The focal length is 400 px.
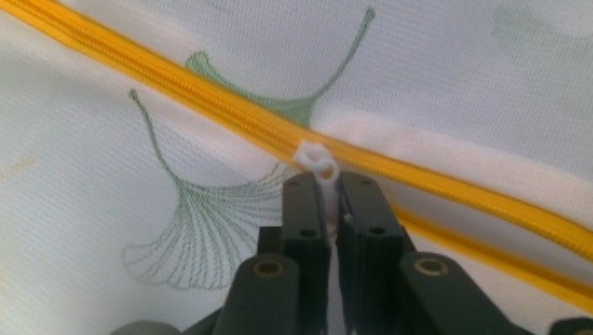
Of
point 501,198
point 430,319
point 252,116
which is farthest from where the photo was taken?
point 252,116

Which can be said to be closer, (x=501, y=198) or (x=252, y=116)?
(x=501, y=198)

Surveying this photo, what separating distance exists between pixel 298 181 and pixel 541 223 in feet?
0.25

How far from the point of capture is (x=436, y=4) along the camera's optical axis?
139 millimetres

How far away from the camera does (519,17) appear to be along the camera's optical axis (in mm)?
136

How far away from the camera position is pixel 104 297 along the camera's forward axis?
143 mm

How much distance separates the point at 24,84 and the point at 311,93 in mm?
125

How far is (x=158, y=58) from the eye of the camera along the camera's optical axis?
0.15m

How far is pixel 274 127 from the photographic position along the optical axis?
0.14 metres

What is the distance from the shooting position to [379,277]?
0.08 m

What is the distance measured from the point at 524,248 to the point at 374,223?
0.238 feet

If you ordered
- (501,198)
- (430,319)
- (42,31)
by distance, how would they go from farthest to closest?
(42,31)
(501,198)
(430,319)

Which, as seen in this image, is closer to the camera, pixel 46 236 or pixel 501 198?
pixel 501 198

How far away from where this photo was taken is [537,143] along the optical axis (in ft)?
0.42

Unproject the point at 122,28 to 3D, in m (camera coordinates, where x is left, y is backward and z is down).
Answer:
(0.072, -0.165, -0.058)

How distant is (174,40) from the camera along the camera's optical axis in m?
0.16

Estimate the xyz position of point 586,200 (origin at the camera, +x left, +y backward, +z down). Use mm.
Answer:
(-90, -122, 10)

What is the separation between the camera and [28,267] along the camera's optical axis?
0.498 ft

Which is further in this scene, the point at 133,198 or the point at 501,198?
the point at 133,198

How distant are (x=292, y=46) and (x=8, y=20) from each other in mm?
129

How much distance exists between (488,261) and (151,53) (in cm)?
14.5

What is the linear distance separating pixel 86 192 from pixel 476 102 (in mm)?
149

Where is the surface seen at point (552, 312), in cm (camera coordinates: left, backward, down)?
(-7.9, -12.1, 4.5)
